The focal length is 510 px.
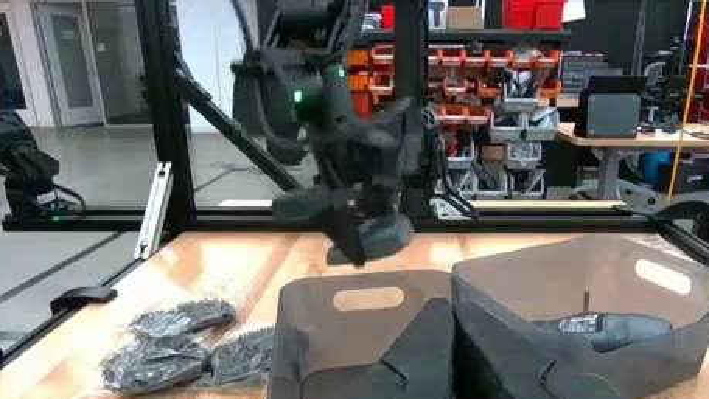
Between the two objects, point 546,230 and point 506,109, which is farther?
point 506,109

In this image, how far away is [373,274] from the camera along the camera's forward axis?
40.0cm

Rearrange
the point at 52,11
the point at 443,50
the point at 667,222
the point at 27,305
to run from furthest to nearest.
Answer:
the point at 52,11, the point at 27,305, the point at 443,50, the point at 667,222

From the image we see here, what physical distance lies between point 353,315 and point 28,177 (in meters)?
0.661

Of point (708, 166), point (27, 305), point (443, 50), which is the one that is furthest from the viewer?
point (708, 166)

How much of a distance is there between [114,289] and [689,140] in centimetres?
228.1

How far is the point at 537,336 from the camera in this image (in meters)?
0.319

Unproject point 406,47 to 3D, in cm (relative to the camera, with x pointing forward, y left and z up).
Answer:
(68.6, -7.1, 20.3)

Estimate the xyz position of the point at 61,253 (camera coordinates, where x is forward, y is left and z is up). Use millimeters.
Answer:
(3255, 1806, -342)

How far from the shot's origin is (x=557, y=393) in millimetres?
60

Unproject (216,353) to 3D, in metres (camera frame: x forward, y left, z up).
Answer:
(0.426, 0.115, -0.129)

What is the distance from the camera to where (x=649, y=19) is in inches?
142.77

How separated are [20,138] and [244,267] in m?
0.435

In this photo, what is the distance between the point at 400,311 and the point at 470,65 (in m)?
2.017

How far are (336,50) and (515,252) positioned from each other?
0.789ft

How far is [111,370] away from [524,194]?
2.233 m

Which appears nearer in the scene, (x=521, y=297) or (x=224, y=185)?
(x=521, y=297)

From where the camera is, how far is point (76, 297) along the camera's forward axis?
563mm

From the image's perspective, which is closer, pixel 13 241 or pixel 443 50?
pixel 443 50

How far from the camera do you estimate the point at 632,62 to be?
3.704 meters

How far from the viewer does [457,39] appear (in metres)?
2.235

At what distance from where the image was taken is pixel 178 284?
1.964 ft

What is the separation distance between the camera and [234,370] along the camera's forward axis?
1.316 ft
